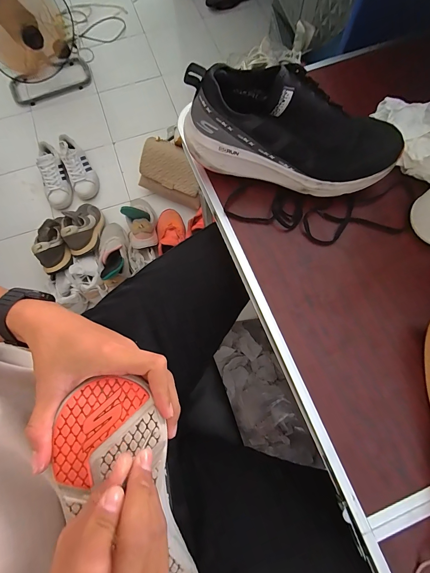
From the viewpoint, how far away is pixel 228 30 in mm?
1478

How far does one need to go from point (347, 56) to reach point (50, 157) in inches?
39.57

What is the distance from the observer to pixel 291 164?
14.32 inches

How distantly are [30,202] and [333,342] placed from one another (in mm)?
1169

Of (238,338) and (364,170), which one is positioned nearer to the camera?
(364,170)

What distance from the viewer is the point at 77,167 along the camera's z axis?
41.54 inches

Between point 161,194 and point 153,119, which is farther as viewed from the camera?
point 153,119

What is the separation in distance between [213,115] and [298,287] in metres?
0.228

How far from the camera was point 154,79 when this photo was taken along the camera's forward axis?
4.132ft

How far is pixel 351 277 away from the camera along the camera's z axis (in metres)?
0.376

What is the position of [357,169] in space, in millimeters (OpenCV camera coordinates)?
(181, -148, 363)

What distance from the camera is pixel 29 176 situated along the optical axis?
1.100 meters

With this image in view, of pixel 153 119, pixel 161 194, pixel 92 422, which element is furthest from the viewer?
pixel 153 119

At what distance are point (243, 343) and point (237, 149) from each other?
0.471 meters

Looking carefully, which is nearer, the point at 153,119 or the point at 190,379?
the point at 190,379

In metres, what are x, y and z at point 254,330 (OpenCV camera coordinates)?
(0.109, 0.119, 0.779)

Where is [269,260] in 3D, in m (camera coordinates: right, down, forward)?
(0.072, -0.034, 0.377)

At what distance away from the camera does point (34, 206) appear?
1.072m

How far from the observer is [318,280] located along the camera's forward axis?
0.370 metres

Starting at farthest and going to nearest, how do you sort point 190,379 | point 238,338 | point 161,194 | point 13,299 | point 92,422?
1. point 161,194
2. point 238,338
3. point 190,379
4. point 13,299
5. point 92,422

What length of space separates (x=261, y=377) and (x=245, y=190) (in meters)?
0.489

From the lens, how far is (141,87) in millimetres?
1270

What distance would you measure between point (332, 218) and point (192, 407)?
36.4 centimetres
